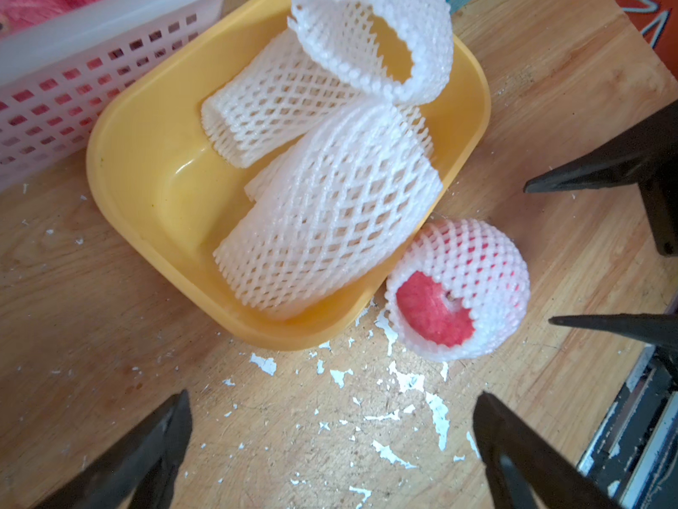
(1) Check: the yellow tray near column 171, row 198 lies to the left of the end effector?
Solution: yep
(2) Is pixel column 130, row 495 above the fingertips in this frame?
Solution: nope
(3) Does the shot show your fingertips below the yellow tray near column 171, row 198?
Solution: yep
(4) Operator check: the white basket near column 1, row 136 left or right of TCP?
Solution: left
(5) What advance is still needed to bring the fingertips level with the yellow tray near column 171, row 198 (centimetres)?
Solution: 12.9 cm
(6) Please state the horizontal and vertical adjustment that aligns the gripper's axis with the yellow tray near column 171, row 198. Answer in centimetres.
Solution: 11.2 cm left / 2.6 cm up
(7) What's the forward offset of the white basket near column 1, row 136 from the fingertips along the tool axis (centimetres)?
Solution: 8.4 cm
